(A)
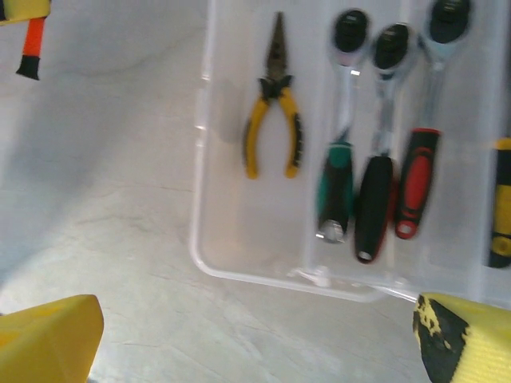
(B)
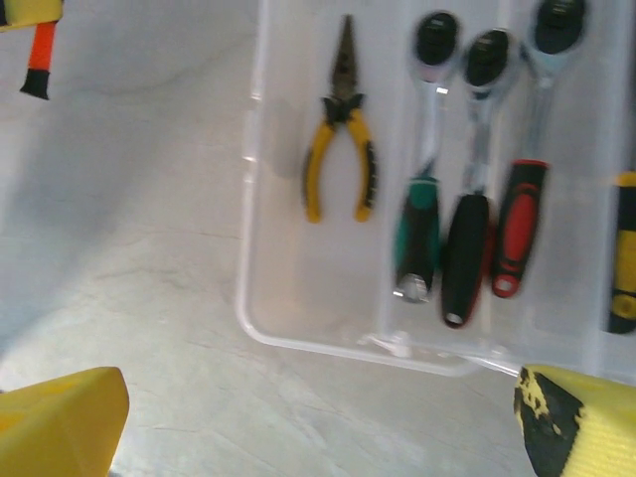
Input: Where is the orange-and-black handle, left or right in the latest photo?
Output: right
